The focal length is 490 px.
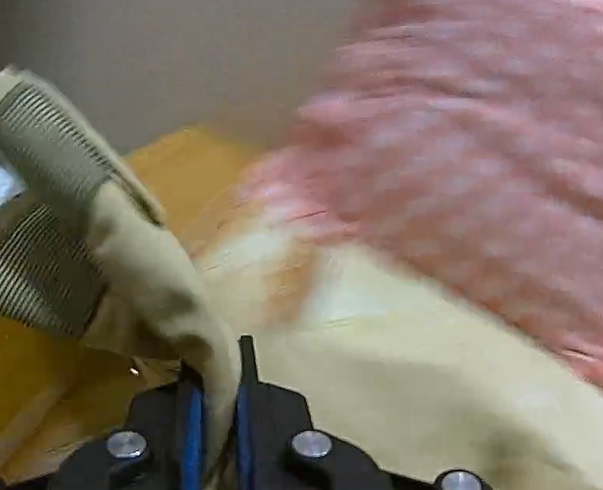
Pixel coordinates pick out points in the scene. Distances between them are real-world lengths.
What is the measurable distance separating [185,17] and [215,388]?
604mm

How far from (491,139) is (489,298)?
0.161 metres

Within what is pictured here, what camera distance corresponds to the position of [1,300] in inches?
4.09

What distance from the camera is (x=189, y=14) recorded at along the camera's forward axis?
580 millimetres

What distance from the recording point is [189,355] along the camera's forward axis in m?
0.097

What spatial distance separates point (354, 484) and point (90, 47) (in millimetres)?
709

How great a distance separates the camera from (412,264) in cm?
49.0

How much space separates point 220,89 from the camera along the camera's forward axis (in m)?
0.614

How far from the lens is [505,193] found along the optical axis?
1.494 ft

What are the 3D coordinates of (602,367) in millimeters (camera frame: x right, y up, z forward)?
(352, -138, 465)

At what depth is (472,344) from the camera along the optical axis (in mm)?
421

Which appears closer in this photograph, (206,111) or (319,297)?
(319,297)

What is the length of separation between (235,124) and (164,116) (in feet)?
0.345

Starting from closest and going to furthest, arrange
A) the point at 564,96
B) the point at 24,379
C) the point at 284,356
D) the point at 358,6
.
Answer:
1. the point at 24,379
2. the point at 284,356
3. the point at 564,96
4. the point at 358,6

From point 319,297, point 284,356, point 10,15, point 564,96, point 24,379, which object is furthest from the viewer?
point 10,15

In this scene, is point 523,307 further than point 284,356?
Yes

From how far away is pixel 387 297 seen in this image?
428 millimetres

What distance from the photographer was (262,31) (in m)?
0.576

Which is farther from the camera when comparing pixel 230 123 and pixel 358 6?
pixel 230 123

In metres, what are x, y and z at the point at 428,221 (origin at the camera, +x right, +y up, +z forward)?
(0.127, 0.023, 0.472)

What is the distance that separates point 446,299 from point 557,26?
31.2 cm

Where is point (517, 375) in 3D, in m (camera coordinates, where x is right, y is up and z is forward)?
(0.202, -0.118, 0.402)

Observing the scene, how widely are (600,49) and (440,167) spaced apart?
9.35 inches
